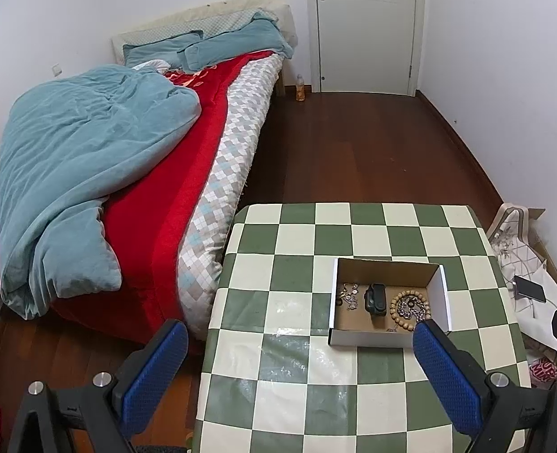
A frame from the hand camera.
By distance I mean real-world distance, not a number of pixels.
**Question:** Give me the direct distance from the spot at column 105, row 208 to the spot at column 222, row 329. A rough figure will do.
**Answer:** 45 centimetres

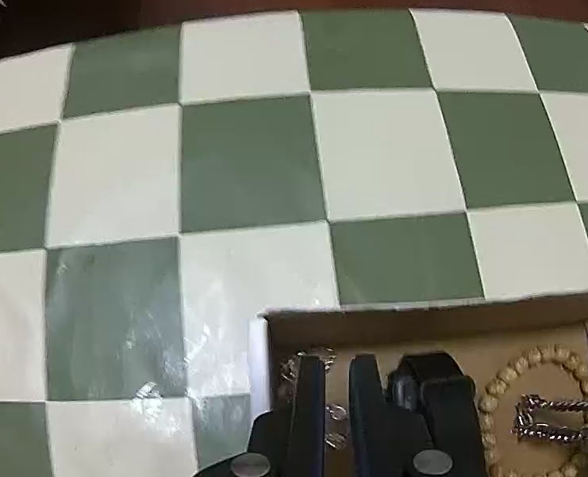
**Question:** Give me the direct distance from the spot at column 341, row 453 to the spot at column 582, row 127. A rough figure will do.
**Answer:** 25 centimetres

